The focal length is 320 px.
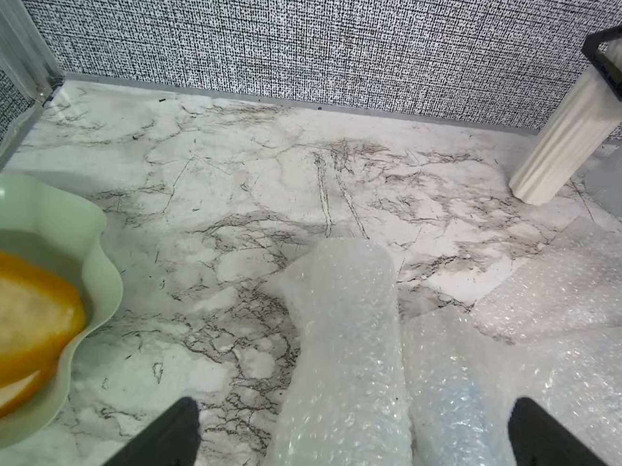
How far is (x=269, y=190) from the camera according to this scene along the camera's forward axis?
14.99 inches

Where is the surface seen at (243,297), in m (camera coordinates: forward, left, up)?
(0.315, 0.062, -0.058)

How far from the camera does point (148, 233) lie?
1.126 feet

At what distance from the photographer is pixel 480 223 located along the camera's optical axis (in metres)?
0.374

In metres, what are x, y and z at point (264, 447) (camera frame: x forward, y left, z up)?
(0.254, 0.035, -0.157)

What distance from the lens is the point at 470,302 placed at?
1.051 ft

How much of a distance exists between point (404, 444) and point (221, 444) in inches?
5.58

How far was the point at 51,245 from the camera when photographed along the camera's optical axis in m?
0.310

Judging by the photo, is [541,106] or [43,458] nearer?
[43,458]

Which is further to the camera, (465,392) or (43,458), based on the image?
(43,458)

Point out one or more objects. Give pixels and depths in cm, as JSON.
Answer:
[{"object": "vase", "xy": [567, 140], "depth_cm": 31.5}]

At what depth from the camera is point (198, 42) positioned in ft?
1.481

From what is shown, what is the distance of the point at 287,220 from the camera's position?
1.185 ft

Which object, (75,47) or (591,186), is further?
(75,47)

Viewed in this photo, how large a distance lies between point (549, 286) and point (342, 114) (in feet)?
1.105

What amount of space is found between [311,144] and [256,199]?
0.358ft

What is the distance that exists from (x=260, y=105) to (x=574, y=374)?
473 mm

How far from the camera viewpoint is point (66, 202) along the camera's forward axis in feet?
0.950
